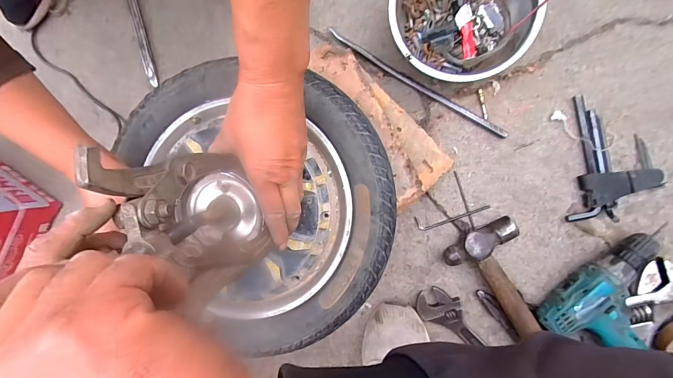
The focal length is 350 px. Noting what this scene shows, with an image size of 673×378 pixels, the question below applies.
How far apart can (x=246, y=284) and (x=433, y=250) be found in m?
0.293

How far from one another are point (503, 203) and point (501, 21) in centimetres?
25.8

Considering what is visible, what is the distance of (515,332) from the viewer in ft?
1.690

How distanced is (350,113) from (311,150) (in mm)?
65

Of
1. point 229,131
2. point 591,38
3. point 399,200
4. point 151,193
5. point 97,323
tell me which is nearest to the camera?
point 97,323

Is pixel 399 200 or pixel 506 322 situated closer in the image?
pixel 399 200

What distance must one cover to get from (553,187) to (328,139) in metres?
0.357

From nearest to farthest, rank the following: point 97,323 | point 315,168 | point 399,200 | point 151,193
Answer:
1. point 97,323
2. point 151,193
3. point 315,168
4. point 399,200

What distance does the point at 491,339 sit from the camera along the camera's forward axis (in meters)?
0.533

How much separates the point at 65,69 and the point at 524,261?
823mm

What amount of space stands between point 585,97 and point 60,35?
85.4cm

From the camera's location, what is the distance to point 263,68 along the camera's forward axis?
25.8 centimetres

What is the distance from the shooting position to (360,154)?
0.382 meters

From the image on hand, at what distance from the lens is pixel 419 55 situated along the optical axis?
1.648 ft

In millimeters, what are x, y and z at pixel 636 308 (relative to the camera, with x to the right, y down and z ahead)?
(429, 172, 500)

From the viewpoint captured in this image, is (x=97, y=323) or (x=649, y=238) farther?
(x=649, y=238)

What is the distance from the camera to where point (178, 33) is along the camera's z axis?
582 millimetres

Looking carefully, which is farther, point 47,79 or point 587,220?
point 47,79

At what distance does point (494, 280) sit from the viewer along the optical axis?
499 millimetres

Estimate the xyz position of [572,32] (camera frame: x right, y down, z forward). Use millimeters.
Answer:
(333, -221, 502)

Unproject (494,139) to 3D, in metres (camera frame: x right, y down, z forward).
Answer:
(0.233, -0.073, 0.517)

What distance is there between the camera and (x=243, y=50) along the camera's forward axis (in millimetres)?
250

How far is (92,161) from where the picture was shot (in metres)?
0.203
